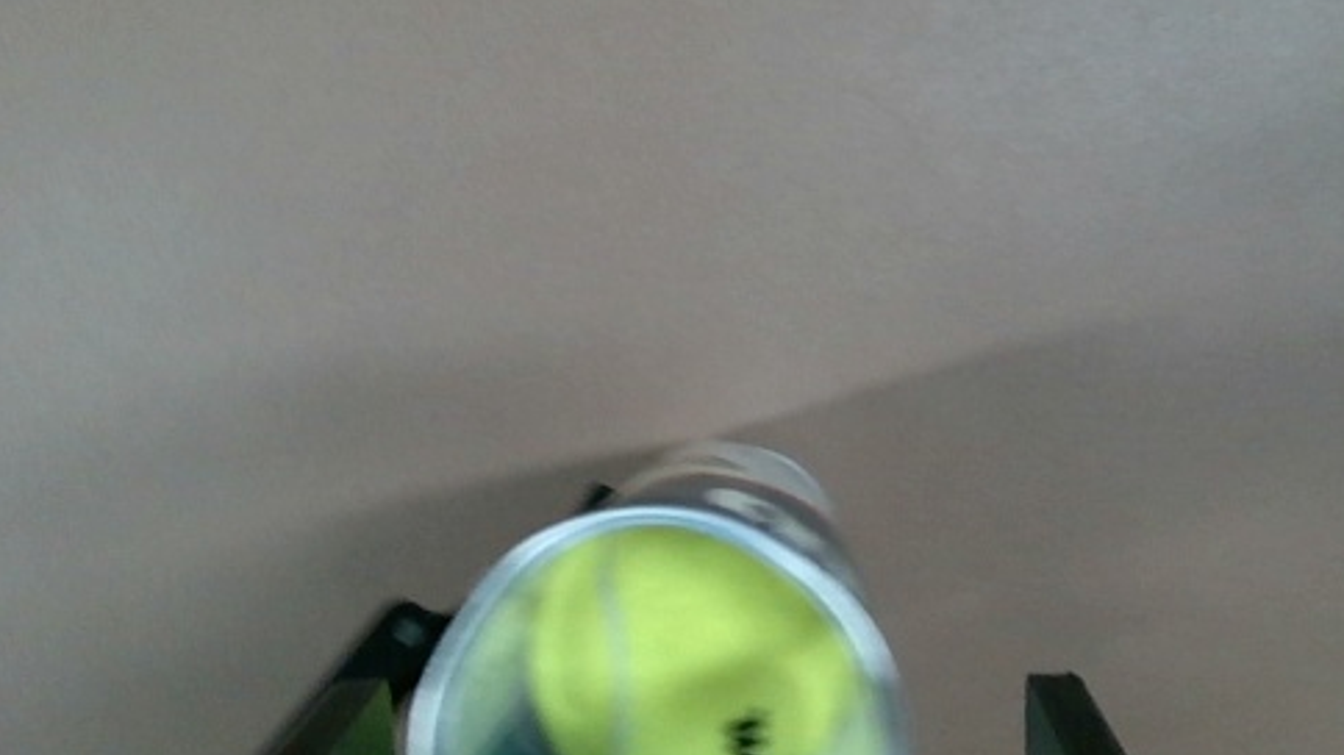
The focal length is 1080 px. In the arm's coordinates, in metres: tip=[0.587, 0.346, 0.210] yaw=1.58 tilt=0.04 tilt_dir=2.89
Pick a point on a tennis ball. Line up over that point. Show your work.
Tennis ball: pixel (678, 675)
Going straight down, the gripper lands at: (719, 613)
Gap right in the image ~ -0.008 m
Gap up in the image ~ -0.012 m
Image right, in the arm's axes = (cos(yaw), sin(yaw)) = (cos(1.58), sin(1.58)) = (-0.009, 1.000)
Image up, in the arm's axes = (-sin(yaw), cos(yaw)) = (-1.000, -0.009)
Move = gap right * image right + gap up * image up = -0.008 * (-0.009, 1.000) + (-0.012) * (-1.000, -0.009) = (0.012, -0.008) m
Goal = tip + move = (0.587, 0.346) + (0.012, -0.008) = (0.599, 0.338) m
Length of the move = sqrt(0.012**2 + (-0.008)**2) = 0.014 m
Lined up to begin with (within 0.02 m)? 0.014 < 0.02, so yes
